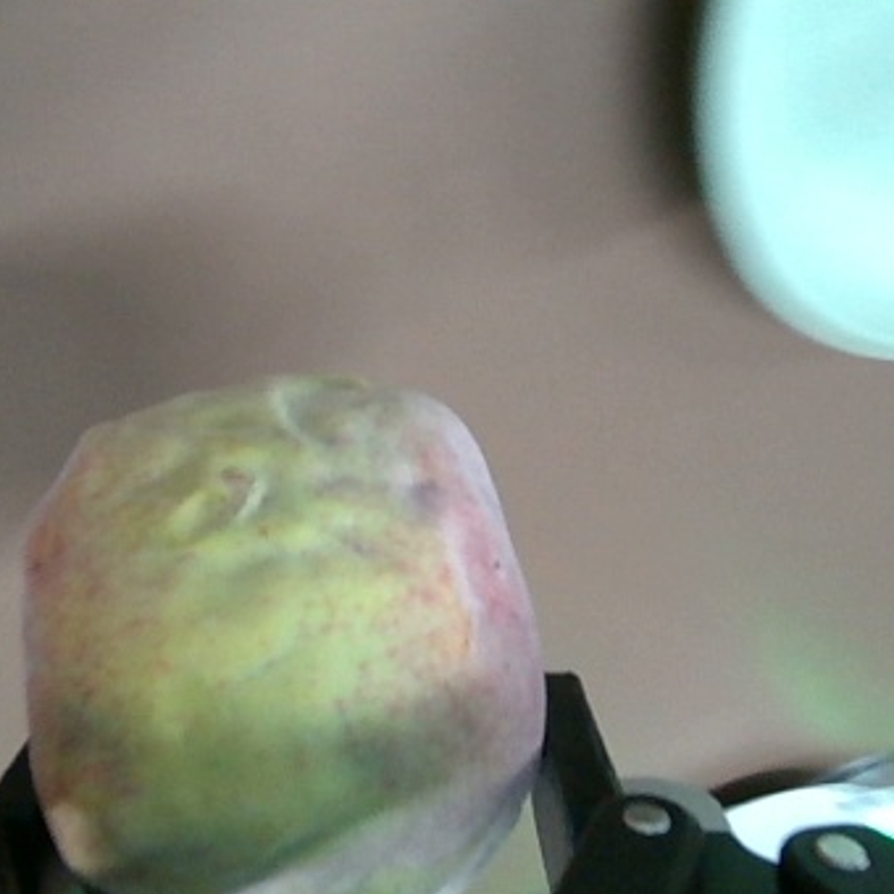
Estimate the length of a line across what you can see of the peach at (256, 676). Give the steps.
Physical size ≈ 6.5 cm
Endpoints: (27, 686), (539, 664)
Size in the image = √((539 − 27)² + (686 − 664)²) = 512 px
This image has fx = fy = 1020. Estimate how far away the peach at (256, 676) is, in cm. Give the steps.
Depth = focal length × physical size ÷ size in the image = 1020 × 6.5 ÷ 512 = 12.9 cm
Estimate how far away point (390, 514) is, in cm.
12.9
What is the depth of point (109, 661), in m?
0.118
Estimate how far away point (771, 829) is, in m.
0.486
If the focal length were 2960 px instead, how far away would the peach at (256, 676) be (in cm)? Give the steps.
Depth = focal length × physical size ÷ size in the image = 2960 × 6.5 ÷ 512 = 37.6 cm
